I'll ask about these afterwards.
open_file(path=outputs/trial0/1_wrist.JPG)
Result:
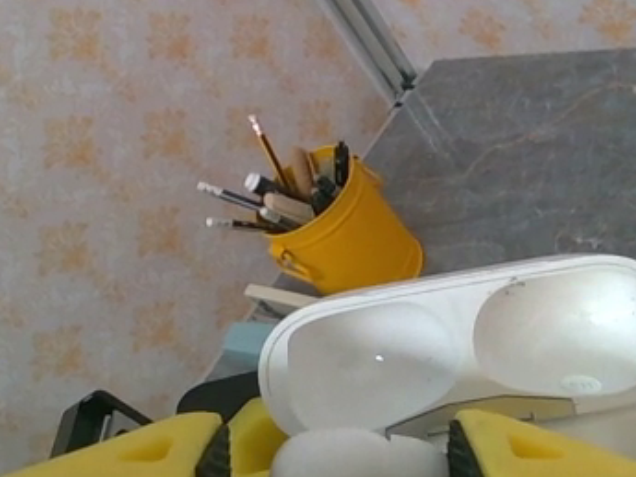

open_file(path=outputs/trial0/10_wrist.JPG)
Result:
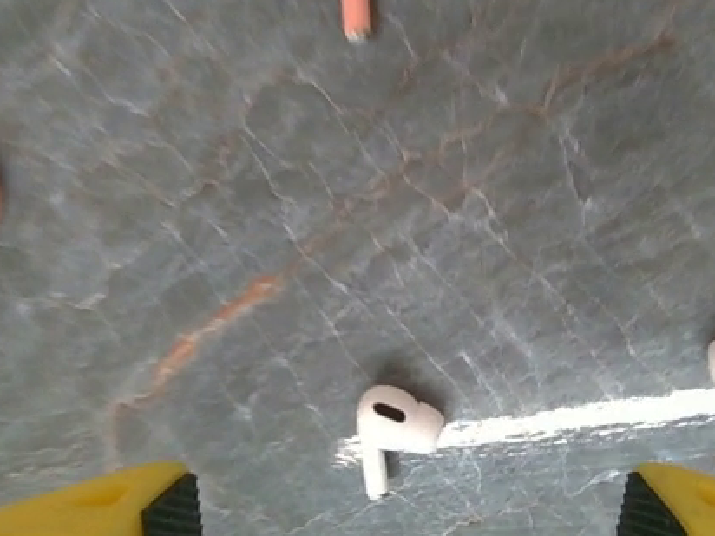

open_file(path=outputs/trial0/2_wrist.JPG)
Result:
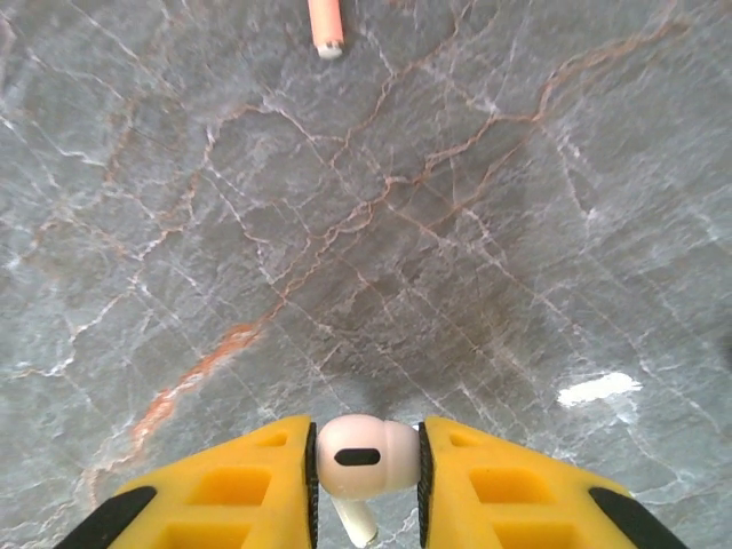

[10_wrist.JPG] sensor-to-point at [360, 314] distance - 176 millimetres
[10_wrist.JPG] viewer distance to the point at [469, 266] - 163 millimetres
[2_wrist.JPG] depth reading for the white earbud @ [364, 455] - 82 millimetres
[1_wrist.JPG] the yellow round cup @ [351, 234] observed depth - 549 millimetres
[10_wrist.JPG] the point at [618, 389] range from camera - 157 millimetres
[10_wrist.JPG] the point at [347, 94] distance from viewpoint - 163 millimetres
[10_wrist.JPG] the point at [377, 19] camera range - 155 millimetres
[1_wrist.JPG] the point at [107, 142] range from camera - 667 millimetres
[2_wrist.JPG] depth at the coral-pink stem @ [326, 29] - 91 millimetres
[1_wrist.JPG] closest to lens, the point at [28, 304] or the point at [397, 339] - the point at [397, 339]
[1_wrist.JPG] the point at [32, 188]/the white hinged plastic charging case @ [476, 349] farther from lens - the point at [32, 188]
